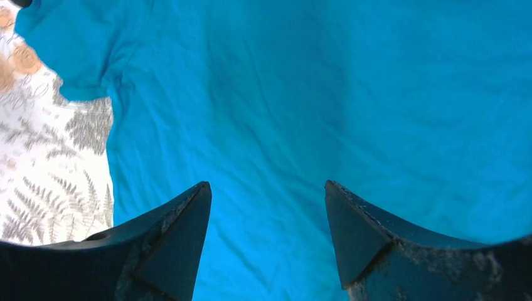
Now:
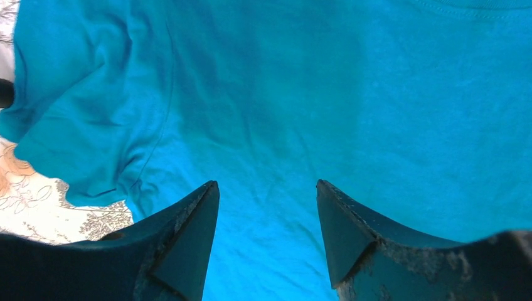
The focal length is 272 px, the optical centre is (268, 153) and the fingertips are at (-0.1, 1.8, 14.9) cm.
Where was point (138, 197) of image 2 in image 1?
[118, 88]
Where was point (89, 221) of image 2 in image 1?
[75, 119]
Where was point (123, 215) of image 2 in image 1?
[104, 114]
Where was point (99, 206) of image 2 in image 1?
[85, 102]
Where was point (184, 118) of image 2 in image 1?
[161, 26]
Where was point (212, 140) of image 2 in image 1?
[182, 46]
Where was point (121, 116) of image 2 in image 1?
[112, 16]
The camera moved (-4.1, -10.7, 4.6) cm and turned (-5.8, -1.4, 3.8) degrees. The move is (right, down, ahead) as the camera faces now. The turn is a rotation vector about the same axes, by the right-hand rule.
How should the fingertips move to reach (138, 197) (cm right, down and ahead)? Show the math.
In image 1: (118, 88)
Lens distortion: small
Corrected for the turn = (118, 88) rotated by (5.8, 1.4, -3.8) degrees = (118, 69)
Disparity in y = 69 - 197 = -128 px
Pixels from centre = 69 - 153 = -84 px
Depth = (focal length * move down - pixels from centre * move ahead) / disparity = (272 * (-10.7) - (-84) * 4.6) / (-128) = (-2910.4 - (-386.4)) / (-128) = -2524 / (-128) = 19.7 cm
Right of the camera = (x - centre x) * depth / focal length = (138 - 268) * 19.7 / 272 = -9.4 cm
Down from the camera = (y - centre y) * depth / focal length = (197 - 153) * 19.7 / 272 = 3.2 cm
Offset = (right, down, depth) - fingertips = (-9.4, 3.2, 19.7) - (-0.1, 1.8, 14.9) = (-9.3, 1.4, 4.8) cm
Would closing now pinch that exact spot? no
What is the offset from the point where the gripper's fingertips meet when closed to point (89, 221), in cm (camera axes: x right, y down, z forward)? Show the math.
In image 1: (75, 119)
Lens distortion: small
Corrected for the turn = (75, 119) rotated by (5.8, 1.4, -3.8) degrees = (79, 104)
Disparity in y = 104 - 221 = -117 px
Pixels from centre = 104 - 153 = -49 px
Depth = (focal length * move down - pixels from centre * move ahead) / disparity = (272 * (-10.7) - (-49) * 4.6) / (-117) = (-2910.4 - (-225.4)) / (-117) = -2685 / (-117) = 22.9 cm
Right of the camera ~ -15.3 cm
Down from the camera ~ 5.8 cm
Offset = (right, down, depth) - fingertips = (-15.3, 5.8, 22.9) - (-0.1, 1.8, 14.9) = (-15.2, 4.0, 8.0) cm
Would closing now pinch that exact spot? no
